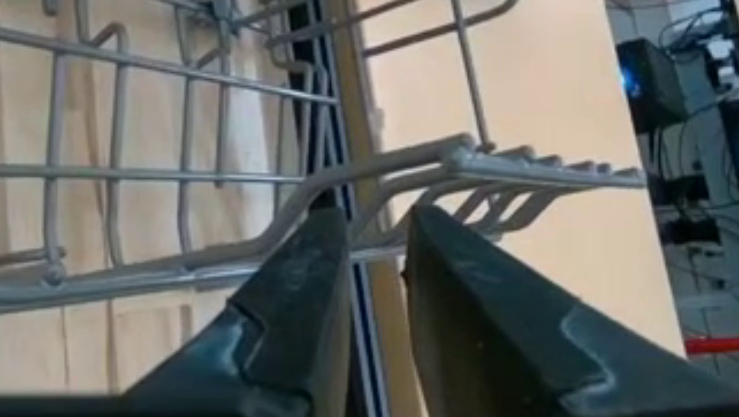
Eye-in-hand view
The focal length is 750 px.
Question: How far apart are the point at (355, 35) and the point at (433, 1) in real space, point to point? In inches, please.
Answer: 5.8

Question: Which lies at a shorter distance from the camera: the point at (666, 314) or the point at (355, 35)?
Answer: point at (355, 35)

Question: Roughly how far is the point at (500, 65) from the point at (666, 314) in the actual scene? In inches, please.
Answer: 20.2

